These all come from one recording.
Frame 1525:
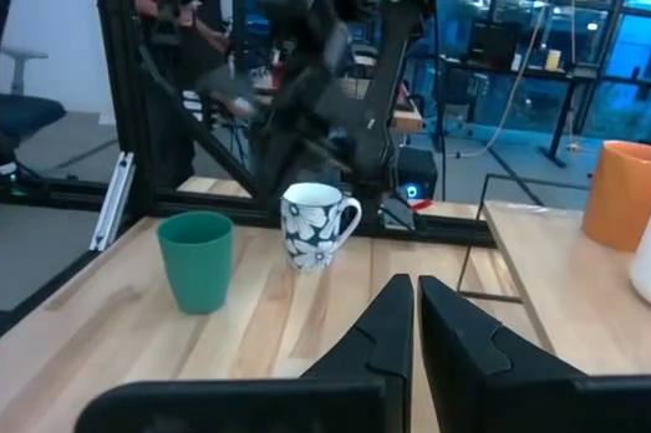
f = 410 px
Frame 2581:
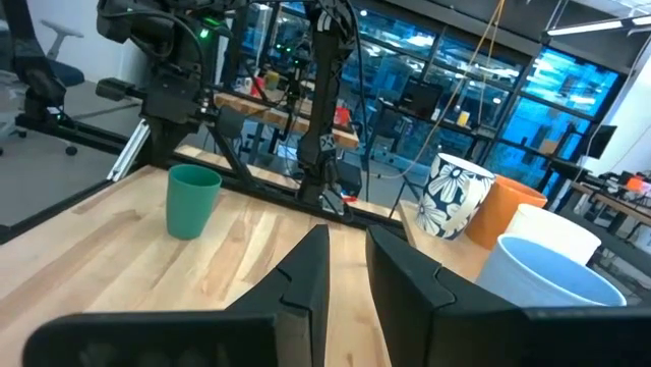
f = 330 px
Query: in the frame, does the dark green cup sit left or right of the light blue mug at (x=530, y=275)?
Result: Left.
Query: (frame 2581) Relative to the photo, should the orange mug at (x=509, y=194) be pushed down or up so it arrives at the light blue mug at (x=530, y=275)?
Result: Down.
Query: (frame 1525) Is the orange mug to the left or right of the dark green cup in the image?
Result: Right.
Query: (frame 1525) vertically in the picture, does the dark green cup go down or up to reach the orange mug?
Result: Up.
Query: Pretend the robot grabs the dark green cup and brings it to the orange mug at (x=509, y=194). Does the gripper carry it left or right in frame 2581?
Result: Right.
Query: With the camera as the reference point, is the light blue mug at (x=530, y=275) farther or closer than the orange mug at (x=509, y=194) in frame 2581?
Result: Closer.
